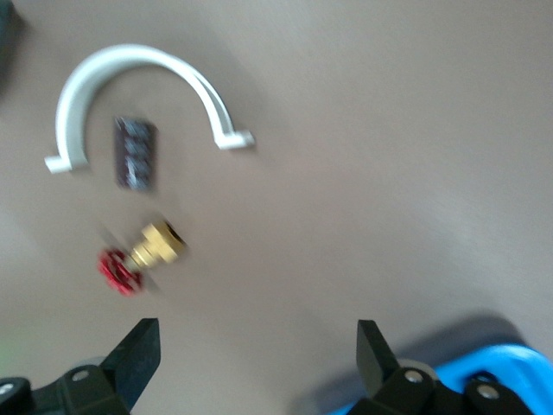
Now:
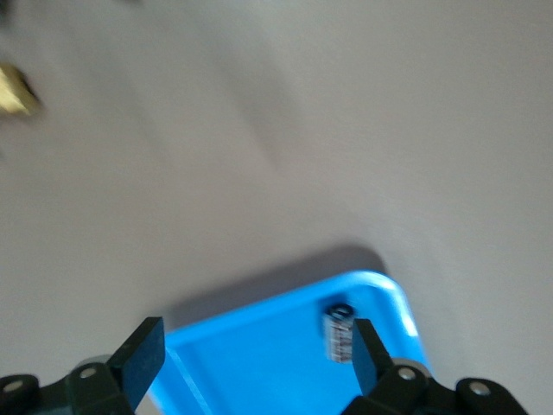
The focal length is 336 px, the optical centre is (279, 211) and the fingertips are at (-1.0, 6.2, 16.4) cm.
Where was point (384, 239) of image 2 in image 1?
[515, 308]
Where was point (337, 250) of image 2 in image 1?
[469, 322]
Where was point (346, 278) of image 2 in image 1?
[486, 353]
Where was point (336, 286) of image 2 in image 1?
[477, 361]
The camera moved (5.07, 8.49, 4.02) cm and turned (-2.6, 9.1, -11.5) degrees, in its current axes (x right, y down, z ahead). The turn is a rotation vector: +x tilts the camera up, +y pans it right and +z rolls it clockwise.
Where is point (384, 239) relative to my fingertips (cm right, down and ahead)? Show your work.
Match in image 1: (515, 308)
Lens distortion: small
Without the rotation = (515, 308) rotated by (2.6, -9.1, 11.5) degrees = (421, 320)
Shift in y = 320 - 239 = 81 px
Pixels from centre = 320 - 211 = 109 px
Depth = (focal length * move down - pixels from centre * move ahead) / shift = (336 * 8.49 - 109 * 4.02) / 81 = (2852.64 - 438.18) / 81 = 2414.46 / 81 = 29.8 cm
Right of the camera = (x - centre x) * depth / focal length = (384 - 279) * 29.8 / 336 = 9.3 cm
Down from the camera = (y - centre y) * depth / focal length = (239 - 211) * 29.8 / 336 = 2.5 cm
Offset = (right, down, depth) - fingertips = (9.3, 2.5, 29.8) - (-1.0, 6.2, 16.4) = (10.3, -3.7, 13.4) cm
Between the fingers? no
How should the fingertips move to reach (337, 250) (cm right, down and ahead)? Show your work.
Match in image 1: (469, 322)
Lens distortion: small
Without the rotation = (469, 322) rotated by (2.6, -9.1, 11.5) degrees = (380, 326)
Shift in y = 326 - 250 = 76 px
Pixels from centre = 326 - 211 = 115 px
Depth = (focal length * move down - pixels from centre * move ahead) / shift = (336 * 8.49 - 115 * 4.02) / 76 = (2852.64 - 462.3) / 76 = 2390.34 / 76 = 31.5 cm
Right of the camera = (x - centre x) * depth / focal length = (337 - 279) * 31.5 / 336 = 5.4 cm
Down from the camera = (y - centre y) * depth / focal length = (250 - 211) * 31.5 / 336 = 3.7 cm
Offset = (right, down, depth) - fingertips = (5.4, 3.7, 31.5) - (-1.0, 6.2, 16.4) = (6.4, -2.5, 15.1) cm
Between the fingers? no
